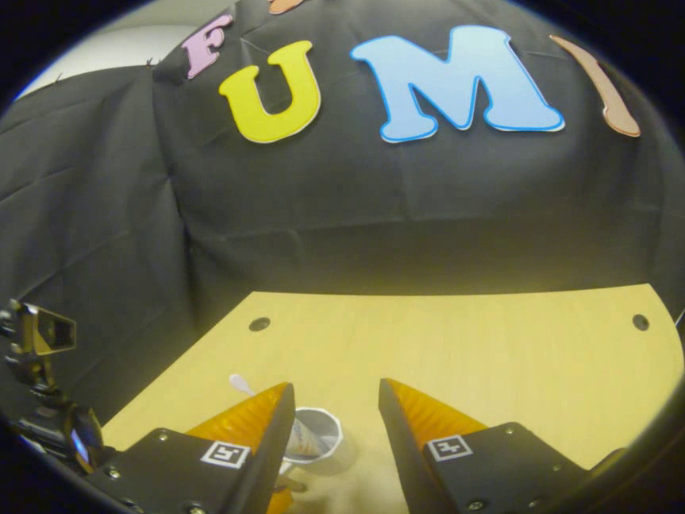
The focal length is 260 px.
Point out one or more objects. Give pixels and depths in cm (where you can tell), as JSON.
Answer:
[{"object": "desktop", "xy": [497, 362], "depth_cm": 30.7}, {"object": "cup", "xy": [318, 441]}, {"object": "mount", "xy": [40, 334]}]

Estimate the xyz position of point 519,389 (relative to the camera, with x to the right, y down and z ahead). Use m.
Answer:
(0.252, 0.201, 0.244)

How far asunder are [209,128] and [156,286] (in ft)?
2.183

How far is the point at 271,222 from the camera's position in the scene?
67.7cm

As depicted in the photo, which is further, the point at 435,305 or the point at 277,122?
the point at 277,122

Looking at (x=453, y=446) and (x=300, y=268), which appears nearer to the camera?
(x=453, y=446)

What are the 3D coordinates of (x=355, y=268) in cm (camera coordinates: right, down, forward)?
(3.3, 3.0, 61.9)

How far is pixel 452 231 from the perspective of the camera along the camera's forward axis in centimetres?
47.3

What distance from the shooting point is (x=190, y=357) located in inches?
17.76

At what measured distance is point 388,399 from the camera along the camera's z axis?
125 millimetres

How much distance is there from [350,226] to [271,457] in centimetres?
54.0

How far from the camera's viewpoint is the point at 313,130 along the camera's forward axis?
1.702ft

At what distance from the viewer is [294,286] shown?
0.737 m

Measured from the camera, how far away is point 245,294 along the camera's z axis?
0.865 metres

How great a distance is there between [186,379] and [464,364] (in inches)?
20.18

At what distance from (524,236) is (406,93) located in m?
0.383

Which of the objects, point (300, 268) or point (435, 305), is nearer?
point (435, 305)

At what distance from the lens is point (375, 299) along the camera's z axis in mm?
568
